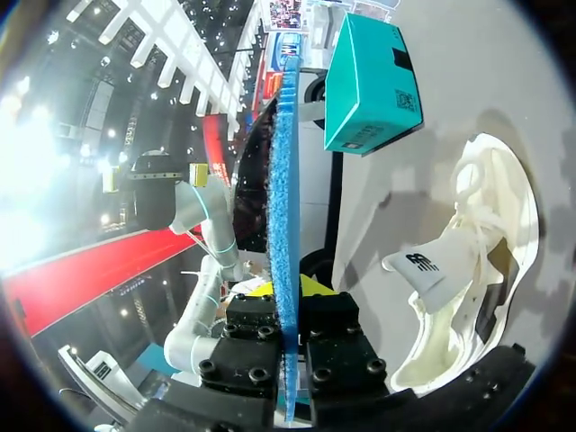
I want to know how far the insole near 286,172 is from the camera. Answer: 5.6cm
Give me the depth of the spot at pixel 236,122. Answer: 525.8cm
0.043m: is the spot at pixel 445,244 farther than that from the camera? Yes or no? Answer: Yes
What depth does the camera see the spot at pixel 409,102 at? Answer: 27.2cm
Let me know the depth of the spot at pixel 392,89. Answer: 27.0cm
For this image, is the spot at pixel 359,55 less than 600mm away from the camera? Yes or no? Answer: Yes
